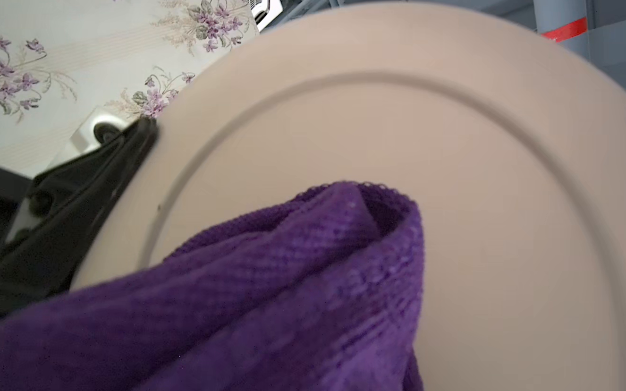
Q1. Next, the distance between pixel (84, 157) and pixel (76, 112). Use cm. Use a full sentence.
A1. Between pixel (84, 157) and pixel (76, 112), the distance is 53.9 centimetres.

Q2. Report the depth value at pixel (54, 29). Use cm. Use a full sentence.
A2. The z-distance from the camera to pixel (54, 29) is 57.3 centimetres.

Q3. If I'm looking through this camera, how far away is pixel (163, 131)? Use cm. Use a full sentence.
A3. In this image, the depth of pixel (163, 131) is roughly 14.9 centimetres.

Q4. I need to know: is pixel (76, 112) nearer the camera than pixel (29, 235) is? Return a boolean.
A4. False

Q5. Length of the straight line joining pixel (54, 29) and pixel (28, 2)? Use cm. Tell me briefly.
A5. Straight-line distance, pixel (54, 29) to pixel (28, 2): 4.4 centimetres.

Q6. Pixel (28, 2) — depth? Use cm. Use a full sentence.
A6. The distance from the camera to pixel (28, 2) is 55.4 centimetres.

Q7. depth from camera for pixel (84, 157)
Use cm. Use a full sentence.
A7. The photo places pixel (84, 157) at a depth of 16.5 centimetres.

